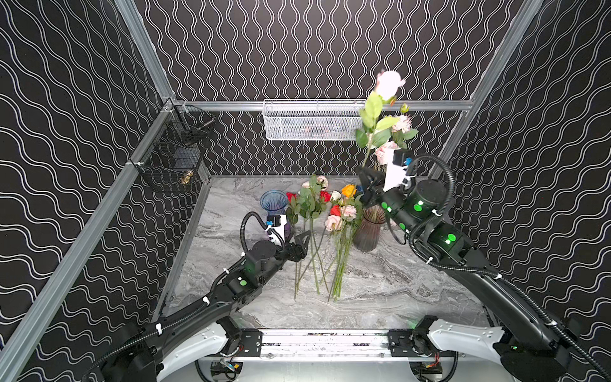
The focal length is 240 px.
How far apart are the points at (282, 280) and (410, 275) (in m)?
0.487
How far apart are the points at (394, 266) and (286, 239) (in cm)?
48.7
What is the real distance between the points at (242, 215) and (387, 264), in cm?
65.7
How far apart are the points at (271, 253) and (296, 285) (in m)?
0.360
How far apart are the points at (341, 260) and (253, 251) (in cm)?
45.7
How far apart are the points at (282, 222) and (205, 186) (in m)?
0.761
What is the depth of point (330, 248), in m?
0.970
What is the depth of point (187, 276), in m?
0.901
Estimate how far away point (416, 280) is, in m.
0.889
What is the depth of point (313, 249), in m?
0.968
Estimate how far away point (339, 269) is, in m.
0.902
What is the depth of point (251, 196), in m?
1.146
